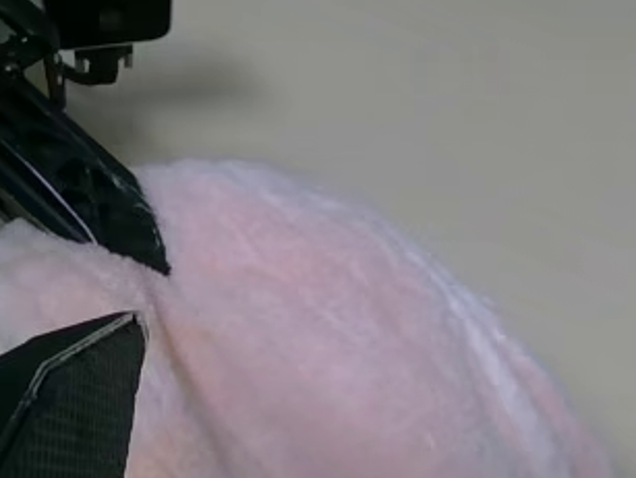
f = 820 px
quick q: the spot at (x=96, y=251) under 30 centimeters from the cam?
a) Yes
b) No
a

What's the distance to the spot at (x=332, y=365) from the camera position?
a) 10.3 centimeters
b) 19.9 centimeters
b

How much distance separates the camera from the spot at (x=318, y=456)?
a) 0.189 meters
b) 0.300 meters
a

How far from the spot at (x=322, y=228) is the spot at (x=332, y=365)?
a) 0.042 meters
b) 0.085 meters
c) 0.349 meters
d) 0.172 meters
a

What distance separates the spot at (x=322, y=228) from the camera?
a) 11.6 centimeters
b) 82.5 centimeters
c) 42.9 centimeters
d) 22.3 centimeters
d

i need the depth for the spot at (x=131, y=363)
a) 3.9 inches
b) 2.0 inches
a

